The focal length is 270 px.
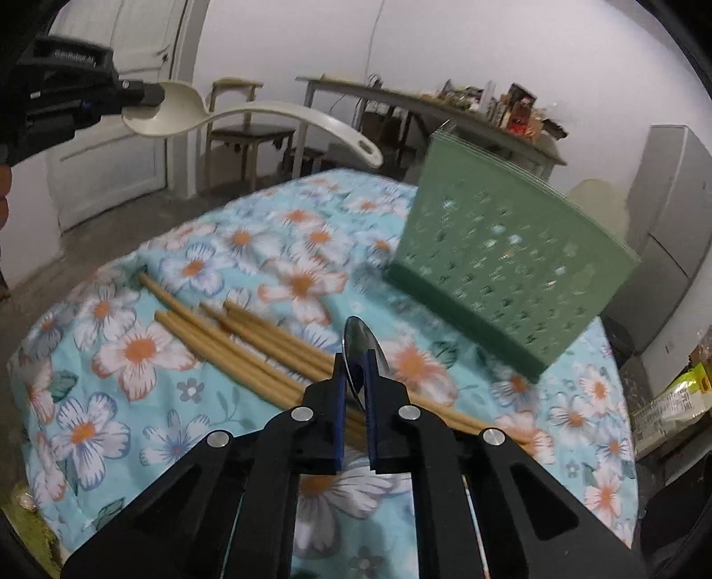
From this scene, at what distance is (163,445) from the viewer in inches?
3.86

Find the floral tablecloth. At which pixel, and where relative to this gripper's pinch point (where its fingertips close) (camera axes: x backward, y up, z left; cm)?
[134, 356], offset (0.1, -0.3, 13.8)

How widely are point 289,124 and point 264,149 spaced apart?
259mm

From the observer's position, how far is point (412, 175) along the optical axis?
4.315ft

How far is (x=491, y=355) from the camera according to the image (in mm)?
204

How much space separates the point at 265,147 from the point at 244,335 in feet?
6.204

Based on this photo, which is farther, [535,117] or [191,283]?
[535,117]

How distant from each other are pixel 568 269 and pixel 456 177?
107mm

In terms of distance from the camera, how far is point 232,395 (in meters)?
0.133

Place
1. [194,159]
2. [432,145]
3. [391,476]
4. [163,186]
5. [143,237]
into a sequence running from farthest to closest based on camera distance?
[163,186] → [194,159] → [143,237] → [432,145] → [391,476]

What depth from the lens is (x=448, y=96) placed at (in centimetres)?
101.2

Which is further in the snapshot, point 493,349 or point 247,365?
point 493,349

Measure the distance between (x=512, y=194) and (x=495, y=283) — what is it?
0.072m

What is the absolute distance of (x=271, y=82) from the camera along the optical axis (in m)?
1.314

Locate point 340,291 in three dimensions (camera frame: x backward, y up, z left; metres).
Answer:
(-0.207, 0.002, 0.009)

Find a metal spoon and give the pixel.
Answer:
(358, 345)

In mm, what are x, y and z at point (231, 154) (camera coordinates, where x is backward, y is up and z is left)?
(-1431, 870, 756)

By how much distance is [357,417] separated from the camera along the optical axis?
13.7cm

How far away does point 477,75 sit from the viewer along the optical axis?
1472 mm
